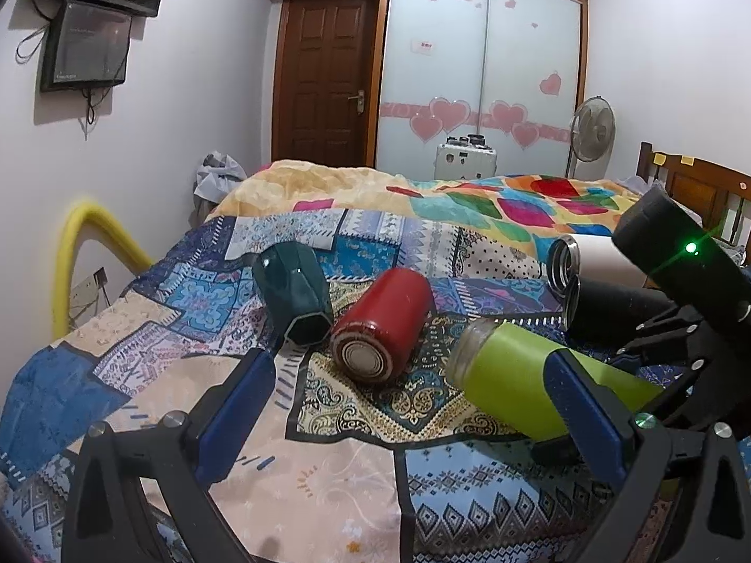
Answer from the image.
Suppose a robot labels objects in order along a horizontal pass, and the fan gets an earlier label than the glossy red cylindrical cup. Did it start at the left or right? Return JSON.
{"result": "right"}

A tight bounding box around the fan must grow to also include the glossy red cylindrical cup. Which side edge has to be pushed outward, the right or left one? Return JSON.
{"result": "left"}

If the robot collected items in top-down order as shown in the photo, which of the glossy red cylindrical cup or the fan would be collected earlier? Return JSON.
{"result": "the fan"}

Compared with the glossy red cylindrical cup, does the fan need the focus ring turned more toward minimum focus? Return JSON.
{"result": "no"}

